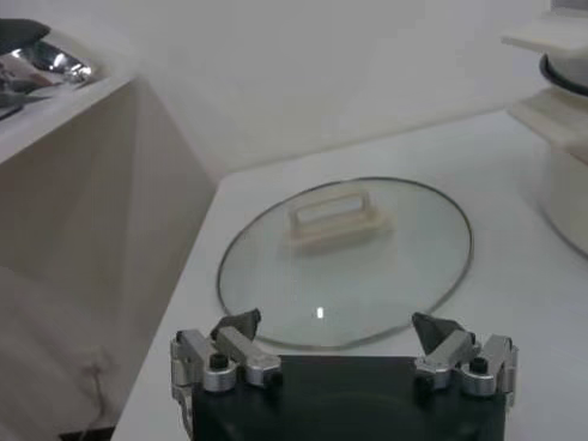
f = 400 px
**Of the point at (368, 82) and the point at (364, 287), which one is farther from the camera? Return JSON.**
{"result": "point at (368, 82)"}

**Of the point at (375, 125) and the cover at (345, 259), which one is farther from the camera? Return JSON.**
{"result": "point at (375, 125)"}

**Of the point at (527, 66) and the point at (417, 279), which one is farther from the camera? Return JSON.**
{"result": "point at (527, 66)"}

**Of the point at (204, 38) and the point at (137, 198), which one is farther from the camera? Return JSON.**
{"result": "point at (137, 198)"}

